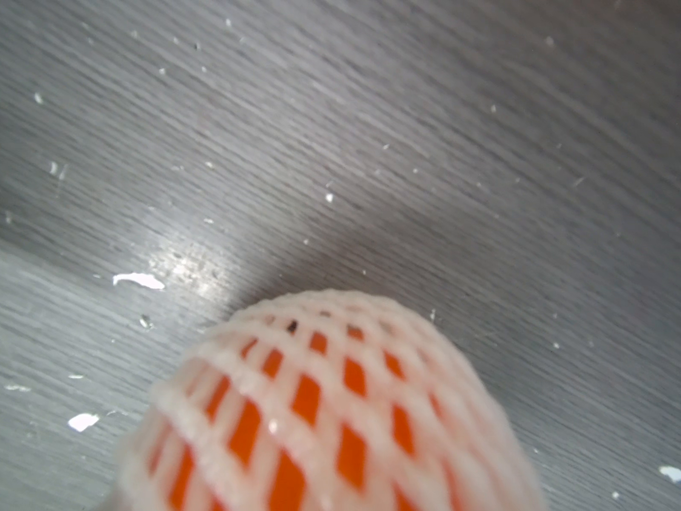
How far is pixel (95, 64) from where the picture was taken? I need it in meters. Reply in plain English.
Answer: Pixel (95, 64) sits about 0.072 metres away.
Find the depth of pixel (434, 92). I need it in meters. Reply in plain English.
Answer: About 0.080 metres from the camera.
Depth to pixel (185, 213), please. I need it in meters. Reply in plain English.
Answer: Pixel (185, 213) sits about 0.084 metres away.
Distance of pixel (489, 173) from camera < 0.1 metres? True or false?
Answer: true
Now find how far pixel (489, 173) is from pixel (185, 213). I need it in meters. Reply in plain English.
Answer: About 0.091 metres apart.
